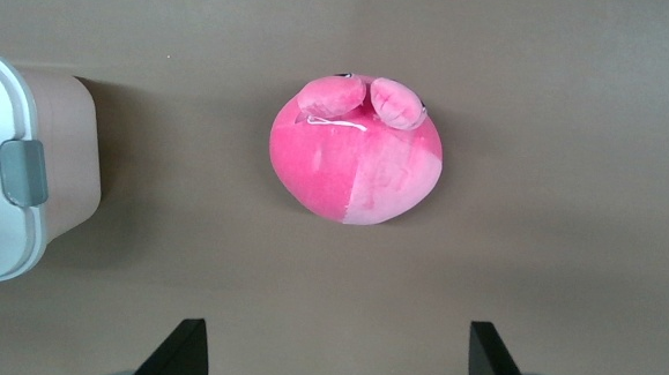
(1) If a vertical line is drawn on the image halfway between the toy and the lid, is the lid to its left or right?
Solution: left
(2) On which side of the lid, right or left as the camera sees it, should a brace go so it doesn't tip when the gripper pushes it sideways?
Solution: left
